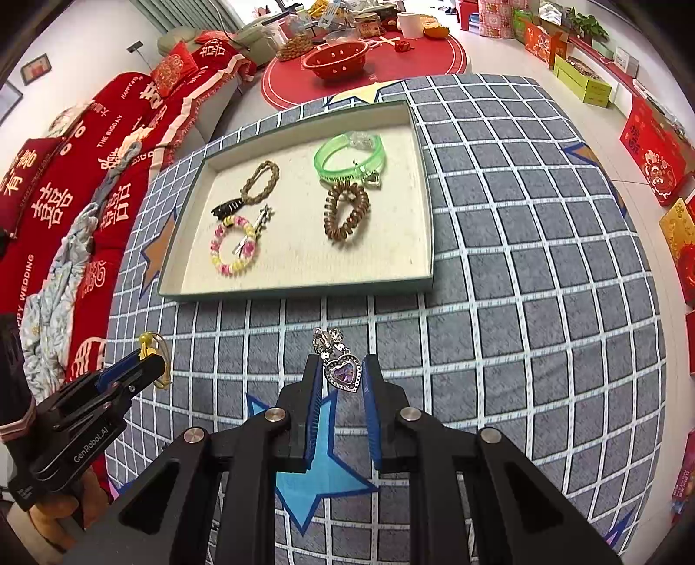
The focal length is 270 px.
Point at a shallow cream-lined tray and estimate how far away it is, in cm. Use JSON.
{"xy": [387, 256], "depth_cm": 21.3}
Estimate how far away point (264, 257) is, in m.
0.253
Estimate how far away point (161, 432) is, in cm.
24.2
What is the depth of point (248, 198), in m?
0.279
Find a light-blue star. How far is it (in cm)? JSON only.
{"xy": [329, 477], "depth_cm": 17.6}
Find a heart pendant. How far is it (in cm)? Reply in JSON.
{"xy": [343, 371], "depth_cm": 12.7}
